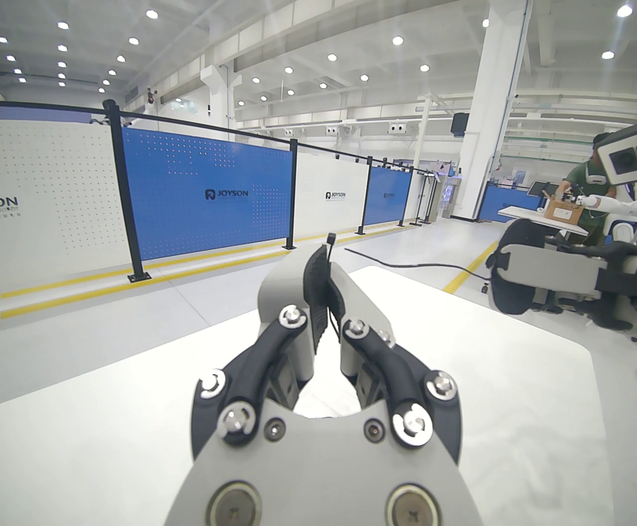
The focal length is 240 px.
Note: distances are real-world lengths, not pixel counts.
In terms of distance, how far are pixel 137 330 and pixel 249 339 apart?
1257mm

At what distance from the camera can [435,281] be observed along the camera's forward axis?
7.357 ft

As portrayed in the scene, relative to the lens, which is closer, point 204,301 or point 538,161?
point 204,301

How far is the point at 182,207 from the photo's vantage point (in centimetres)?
187.8

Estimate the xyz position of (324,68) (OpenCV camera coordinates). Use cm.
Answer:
(0.0, -466.7, 553.6)

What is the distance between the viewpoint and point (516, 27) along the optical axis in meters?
3.290

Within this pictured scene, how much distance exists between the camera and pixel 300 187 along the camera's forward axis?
2632mm

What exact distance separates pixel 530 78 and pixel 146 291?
7.438 m

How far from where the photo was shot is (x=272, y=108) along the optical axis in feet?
19.702

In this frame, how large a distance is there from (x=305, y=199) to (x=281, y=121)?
13.969 ft

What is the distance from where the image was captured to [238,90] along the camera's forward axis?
6058 millimetres

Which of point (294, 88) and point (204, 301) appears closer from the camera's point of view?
point (204, 301)

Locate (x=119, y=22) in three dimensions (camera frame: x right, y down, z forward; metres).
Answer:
(-3.928, -4.605, 3.977)

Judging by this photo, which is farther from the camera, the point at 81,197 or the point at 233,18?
the point at 233,18

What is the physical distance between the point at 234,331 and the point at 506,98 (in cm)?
540.1

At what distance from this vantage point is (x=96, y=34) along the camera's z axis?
410.6cm

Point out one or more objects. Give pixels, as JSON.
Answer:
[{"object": "zip tie", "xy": [330, 243]}]

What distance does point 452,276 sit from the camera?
2.365m
